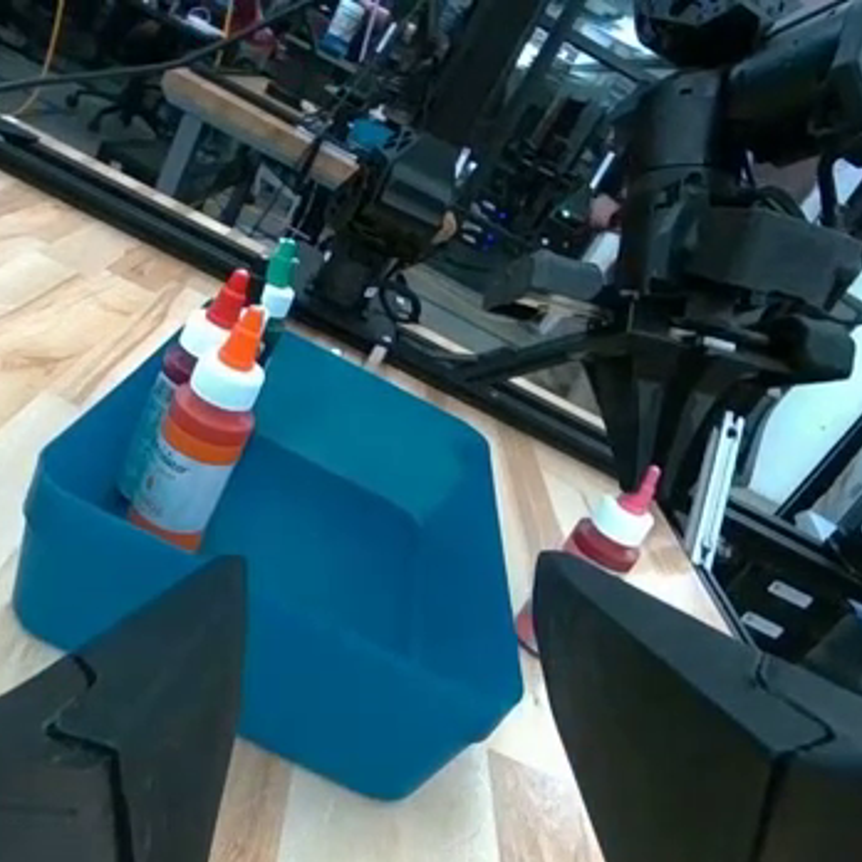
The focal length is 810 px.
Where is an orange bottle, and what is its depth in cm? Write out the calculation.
Pixel: (206, 429)
Edge pixels: (172, 405), (245, 441)
Span in the image = √((245 - 172)² + (441 - 405)²) = 81 px
Physical span ≈ 3.3 cm
Distance from the camera = focal length × physical span / span in the image = 810 × 3.3 / 81 = 33.0 cm
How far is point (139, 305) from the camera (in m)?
0.594
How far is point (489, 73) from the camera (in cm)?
62.9
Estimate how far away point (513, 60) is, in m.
0.627
